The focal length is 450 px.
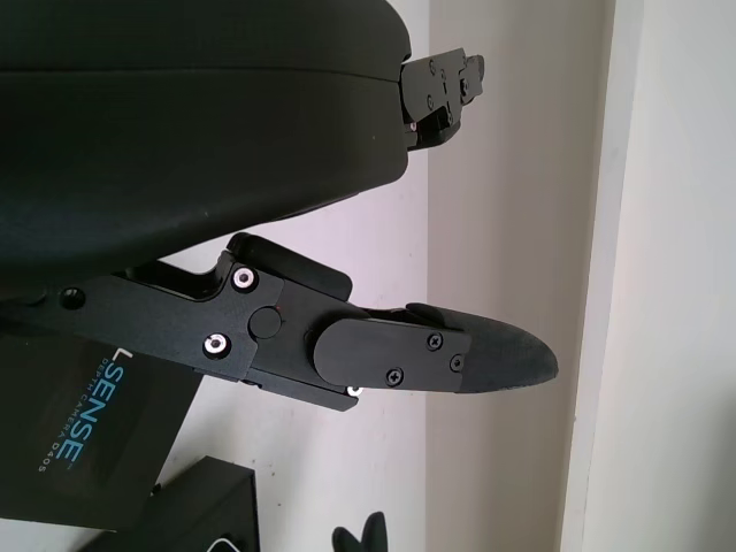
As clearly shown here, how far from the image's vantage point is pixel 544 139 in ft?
1.469

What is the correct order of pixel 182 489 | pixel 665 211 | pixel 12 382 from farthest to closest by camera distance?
pixel 665 211
pixel 182 489
pixel 12 382

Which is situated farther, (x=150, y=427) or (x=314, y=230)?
(x=314, y=230)

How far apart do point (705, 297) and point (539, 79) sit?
27.4cm

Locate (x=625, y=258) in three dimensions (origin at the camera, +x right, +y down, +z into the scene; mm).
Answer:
(267, -15, 465)

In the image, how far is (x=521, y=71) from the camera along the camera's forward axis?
44.4 centimetres

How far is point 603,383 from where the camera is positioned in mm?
501

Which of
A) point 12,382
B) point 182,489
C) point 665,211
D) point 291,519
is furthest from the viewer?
point 665,211

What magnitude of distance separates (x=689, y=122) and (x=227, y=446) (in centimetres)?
48.3

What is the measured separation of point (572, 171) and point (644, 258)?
0.392ft

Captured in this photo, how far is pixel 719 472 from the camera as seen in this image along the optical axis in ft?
1.582

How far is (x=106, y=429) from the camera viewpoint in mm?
146

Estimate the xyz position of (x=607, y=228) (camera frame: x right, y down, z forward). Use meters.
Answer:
(0.226, -0.041, 0.423)

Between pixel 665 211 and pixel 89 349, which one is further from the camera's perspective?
pixel 665 211

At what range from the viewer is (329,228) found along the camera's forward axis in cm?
33.3

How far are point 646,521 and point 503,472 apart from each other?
17.2cm

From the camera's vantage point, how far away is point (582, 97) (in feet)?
1.397

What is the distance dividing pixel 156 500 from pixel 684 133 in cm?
51.3

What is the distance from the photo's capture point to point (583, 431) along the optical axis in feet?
1.532

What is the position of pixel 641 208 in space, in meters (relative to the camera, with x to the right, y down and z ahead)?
(0.275, -0.064, 0.450)

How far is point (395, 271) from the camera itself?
44.8 centimetres

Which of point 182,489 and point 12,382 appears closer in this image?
point 12,382

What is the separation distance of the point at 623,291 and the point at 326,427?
0.343 m
